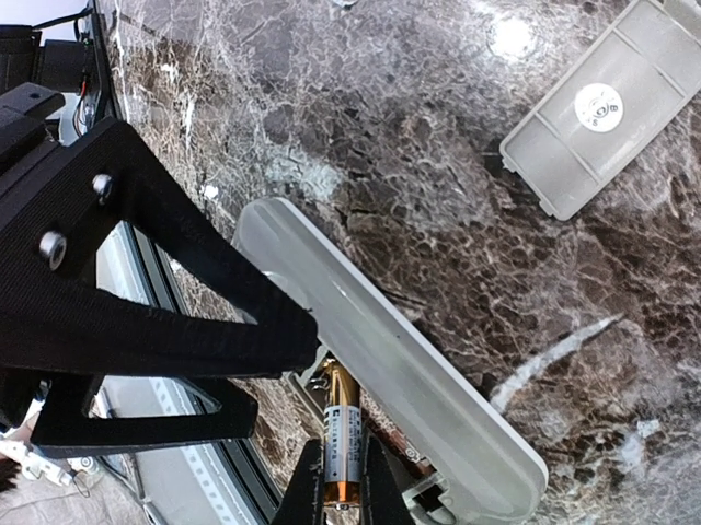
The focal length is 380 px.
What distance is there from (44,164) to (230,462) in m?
0.21

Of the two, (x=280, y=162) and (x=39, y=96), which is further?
(x=280, y=162)

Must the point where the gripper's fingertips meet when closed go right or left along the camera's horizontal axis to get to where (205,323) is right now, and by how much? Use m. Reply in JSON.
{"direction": "left", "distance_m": 0.029}

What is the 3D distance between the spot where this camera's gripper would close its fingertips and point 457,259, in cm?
6.1

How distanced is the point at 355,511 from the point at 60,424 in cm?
12.1

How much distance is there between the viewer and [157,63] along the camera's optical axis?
8.12 inches

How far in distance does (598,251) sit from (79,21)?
0.60m

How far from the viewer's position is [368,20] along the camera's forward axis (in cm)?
10.1

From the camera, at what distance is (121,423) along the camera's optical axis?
9.5 centimetres

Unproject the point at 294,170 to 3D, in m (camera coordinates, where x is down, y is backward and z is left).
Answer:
(-0.034, -0.132, 0.017)

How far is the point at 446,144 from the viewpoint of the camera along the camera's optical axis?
0.09 metres

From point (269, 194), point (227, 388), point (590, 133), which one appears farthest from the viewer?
point (269, 194)

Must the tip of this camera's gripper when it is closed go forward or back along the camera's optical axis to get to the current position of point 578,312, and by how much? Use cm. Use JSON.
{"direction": "back", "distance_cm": 1.8}

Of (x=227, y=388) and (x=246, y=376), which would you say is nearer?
(x=246, y=376)

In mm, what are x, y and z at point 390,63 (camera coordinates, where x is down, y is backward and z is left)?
(-59, -99, -15)

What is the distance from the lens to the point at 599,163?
0.07 meters

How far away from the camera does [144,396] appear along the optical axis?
31.0 centimetres

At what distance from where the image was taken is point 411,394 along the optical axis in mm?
101

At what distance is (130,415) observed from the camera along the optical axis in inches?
14.74

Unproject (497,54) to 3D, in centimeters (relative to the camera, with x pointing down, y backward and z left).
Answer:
(-5.2, -7.8, -3.9)

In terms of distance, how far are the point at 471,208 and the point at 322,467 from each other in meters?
0.07

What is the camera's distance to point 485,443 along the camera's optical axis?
8.9 cm

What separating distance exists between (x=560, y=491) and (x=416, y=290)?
75mm

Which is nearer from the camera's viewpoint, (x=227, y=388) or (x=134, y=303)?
(x=134, y=303)

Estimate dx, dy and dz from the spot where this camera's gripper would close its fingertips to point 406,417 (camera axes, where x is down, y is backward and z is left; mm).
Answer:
(-7, -8, -19)

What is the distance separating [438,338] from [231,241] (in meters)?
0.10

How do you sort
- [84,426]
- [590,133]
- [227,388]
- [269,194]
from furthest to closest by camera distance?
1. [269,194]
2. [227,388]
3. [84,426]
4. [590,133]
